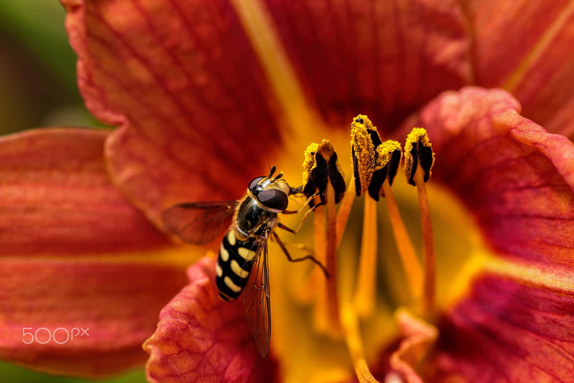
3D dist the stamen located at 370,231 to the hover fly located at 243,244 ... 0.009 m
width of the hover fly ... 0.010 m
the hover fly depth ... 0.068 m
